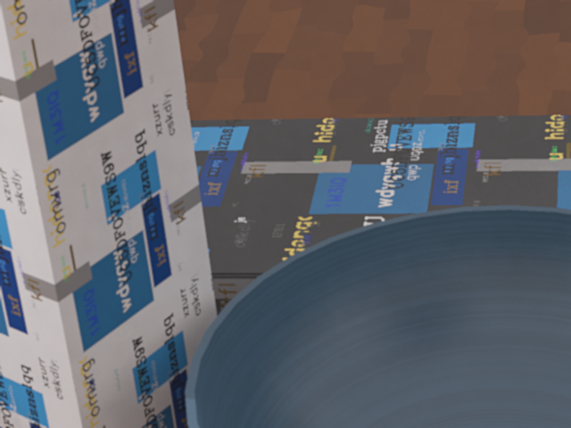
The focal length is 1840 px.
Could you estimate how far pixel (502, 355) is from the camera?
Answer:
Around 26.1 inches.
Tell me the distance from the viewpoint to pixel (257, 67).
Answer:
Around 36.2 inches.
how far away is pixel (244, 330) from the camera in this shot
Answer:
Around 24.8 inches.
